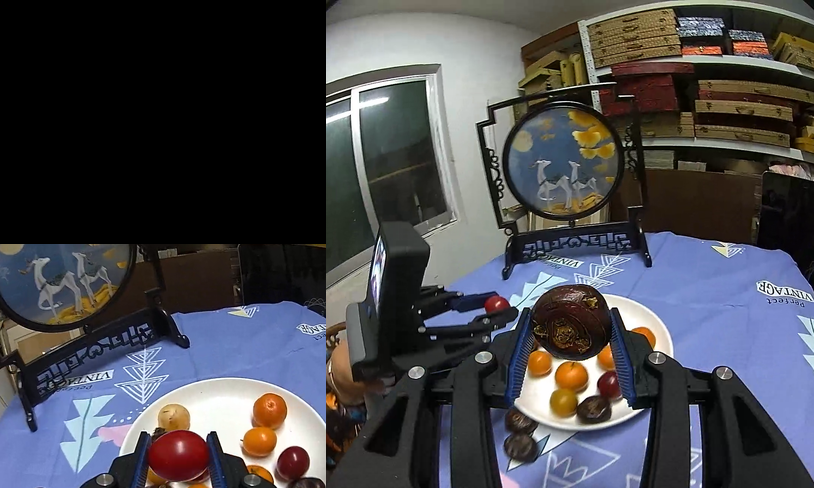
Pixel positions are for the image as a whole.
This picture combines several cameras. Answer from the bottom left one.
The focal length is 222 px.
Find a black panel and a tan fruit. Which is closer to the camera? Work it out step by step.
Black panel: pixel (303, 277), depth ≈ 98.8 cm
Tan fruit: pixel (174, 417), depth ≈ 27.6 cm
Depths: 27.6 < 98.8
Answer: tan fruit
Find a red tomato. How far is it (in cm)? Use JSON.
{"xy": [179, 455], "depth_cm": 10.1}
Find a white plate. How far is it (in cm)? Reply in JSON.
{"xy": [317, 431], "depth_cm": 23.1}
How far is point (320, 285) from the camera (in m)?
1.002
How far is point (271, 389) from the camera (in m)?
0.299
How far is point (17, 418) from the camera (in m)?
0.376
